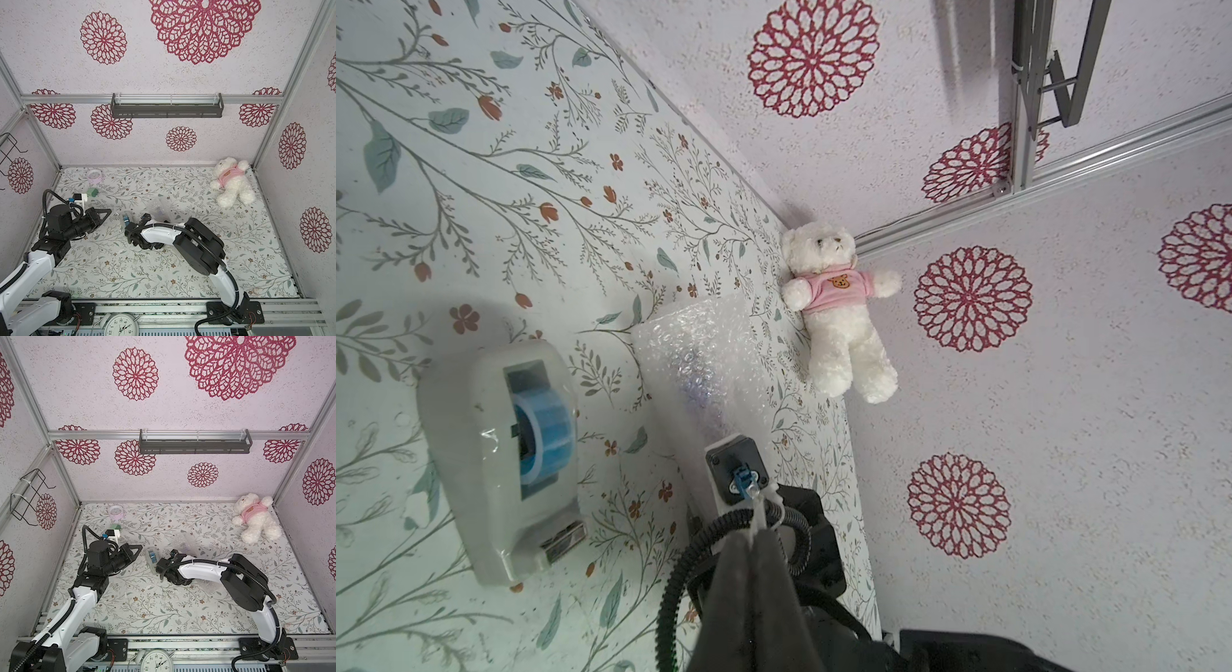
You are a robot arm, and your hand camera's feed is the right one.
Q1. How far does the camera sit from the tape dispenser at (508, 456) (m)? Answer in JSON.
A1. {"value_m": 0.182}

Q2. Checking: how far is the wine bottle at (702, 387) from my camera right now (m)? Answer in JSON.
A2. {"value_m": 0.343}

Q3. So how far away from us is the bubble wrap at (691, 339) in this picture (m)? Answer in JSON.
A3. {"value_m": 0.347}

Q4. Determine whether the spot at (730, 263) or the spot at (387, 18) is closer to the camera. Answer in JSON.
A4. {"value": "spot at (387, 18)"}

